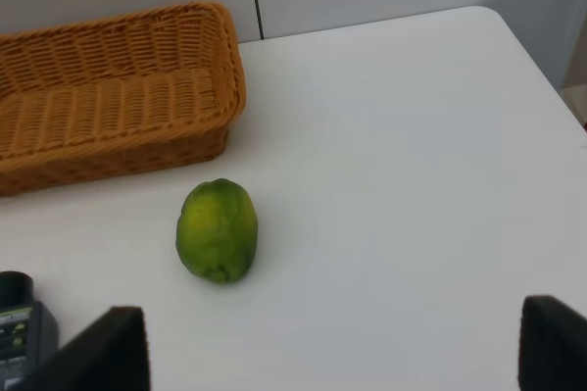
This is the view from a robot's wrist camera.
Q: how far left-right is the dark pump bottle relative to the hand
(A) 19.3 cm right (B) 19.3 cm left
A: (B) 19.3 cm left
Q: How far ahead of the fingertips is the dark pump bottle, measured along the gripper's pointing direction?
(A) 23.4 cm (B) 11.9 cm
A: (A) 23.4 cm
